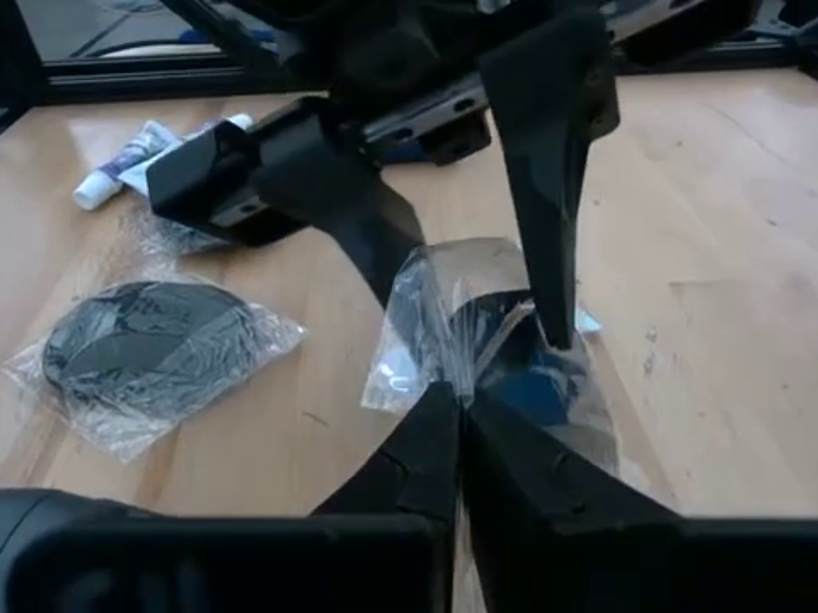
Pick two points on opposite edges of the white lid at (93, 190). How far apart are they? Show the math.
True size: about 2.7 cm
Edge pixels: (76, 204), (110, 178)
Apparent size = sqrt((110 - 76)^2 + (204 - 178)^2) = 43 px
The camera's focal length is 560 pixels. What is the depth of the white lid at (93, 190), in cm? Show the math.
Distance = focal length * true size / apparent size = 560 * 2.7 / 43 = 35.2 cm
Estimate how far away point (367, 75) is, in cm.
15.5
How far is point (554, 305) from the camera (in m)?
0.137
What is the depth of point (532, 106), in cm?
13.5
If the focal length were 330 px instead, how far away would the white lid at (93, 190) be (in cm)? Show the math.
Distance = focal length * true size / apparent size = 330 * 2.7 / 43 = 20.7 cm
